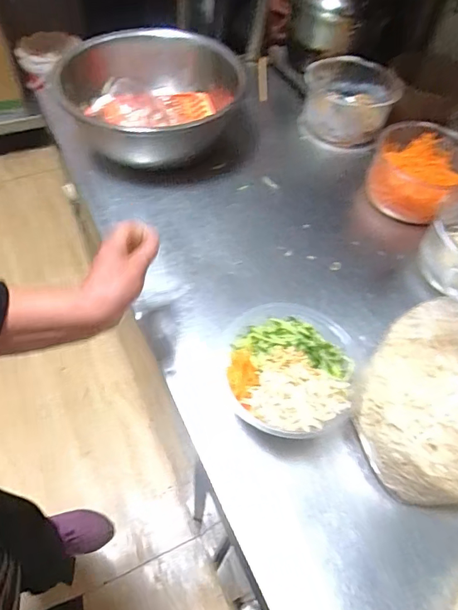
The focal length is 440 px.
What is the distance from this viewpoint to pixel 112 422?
1.335m

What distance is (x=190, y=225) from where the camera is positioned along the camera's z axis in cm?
72.8

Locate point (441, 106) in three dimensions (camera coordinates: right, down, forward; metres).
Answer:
(0.396, -0.372, 0.830)

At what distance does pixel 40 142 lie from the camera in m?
1.961

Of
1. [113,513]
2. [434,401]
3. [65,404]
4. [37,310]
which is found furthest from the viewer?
[65,404]

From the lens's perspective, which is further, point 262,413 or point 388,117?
point 388,117

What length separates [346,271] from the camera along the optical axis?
27.42 inches

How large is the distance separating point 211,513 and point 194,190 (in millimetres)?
869

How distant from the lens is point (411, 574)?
459 millimetres

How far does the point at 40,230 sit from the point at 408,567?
5.888 feet

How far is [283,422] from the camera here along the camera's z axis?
1.545ft

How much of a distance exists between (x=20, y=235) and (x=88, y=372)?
2.611 feet

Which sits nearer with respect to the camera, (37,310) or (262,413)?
(37,310)

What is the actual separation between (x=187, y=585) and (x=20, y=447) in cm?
59.6

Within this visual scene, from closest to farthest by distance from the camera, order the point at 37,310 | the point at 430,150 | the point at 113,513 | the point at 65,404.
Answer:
the point at 37,310 < the point at 430,150 < the point at 113,513 < the point at 65,404

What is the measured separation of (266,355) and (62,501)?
97.7cm

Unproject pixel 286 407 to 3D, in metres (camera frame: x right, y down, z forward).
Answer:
(0.061, 0.110, 0.476)

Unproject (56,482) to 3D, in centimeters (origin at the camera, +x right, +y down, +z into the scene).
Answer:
(-48.0, 49.5, 123.6)

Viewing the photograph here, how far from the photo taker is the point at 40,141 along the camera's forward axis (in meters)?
1.961

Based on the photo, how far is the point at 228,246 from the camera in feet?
2.336

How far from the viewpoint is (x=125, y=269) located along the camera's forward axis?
1.492ft

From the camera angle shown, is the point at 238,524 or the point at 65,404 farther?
the point at 65,404

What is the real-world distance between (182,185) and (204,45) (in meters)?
0.319
